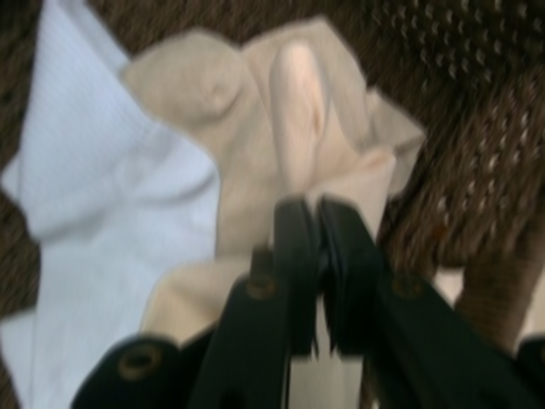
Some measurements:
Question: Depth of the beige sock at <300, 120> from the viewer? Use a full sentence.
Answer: The beige sock at <300, 120> is at a depth of 13.3 cm.

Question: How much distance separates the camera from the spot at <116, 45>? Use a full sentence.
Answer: The spot at <116, 45> is at a depth of 19.3 cm.

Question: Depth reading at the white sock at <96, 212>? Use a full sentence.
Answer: The white sock at <96, 212> is at a depth of 17.1 cm.

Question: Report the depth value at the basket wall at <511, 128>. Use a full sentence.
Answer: From the viewpoint of this photo, the basket wall at <511, 128> is 17.8 cm away.

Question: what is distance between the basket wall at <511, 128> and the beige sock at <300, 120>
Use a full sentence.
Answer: The beige sock at <300, 120> lies at a distance from the basket wall at <511, 128> of about 11.7 cm.

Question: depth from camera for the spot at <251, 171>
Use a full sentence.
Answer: The distance between the lens and the spot at <251, 171> is 19.7 cm.

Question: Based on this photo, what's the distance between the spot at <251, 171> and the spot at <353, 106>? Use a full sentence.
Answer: From the spot at <251, 171> to the spot at <353, 106> it is 6.6 cm.

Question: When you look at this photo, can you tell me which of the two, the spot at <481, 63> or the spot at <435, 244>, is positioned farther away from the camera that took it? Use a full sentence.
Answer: Of the spot at <481, 63> and the spot at <435, 244>, the camera is farther from the spot at <481, 63>.

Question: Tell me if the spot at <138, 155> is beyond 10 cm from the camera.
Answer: yes

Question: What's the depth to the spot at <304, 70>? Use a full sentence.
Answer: The depth of the spot at <304, 70> is 12.8 cm.

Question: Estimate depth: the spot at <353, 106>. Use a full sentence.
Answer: The distance from the camera to the spot at <353, 106> is 20.1 cm.

